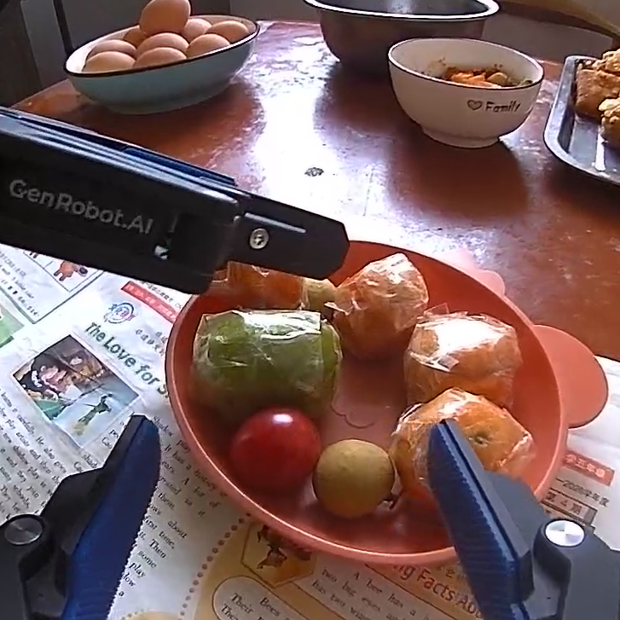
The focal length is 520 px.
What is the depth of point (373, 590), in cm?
15.2
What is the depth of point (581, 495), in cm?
16.5
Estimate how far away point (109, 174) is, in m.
0.089
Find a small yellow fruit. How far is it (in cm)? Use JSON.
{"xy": [354, 477], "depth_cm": 15.9}
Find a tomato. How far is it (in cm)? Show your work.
Position in the image: (275, 447)
Opposite edges: (227, 451), (321, 451)
Span in the image = 321 - 227 = 94 px
True span ≈ 3.1 cm
Depth = focal length · true span / span in the image = 520 · 3.1 / 94 = 17.1 cm
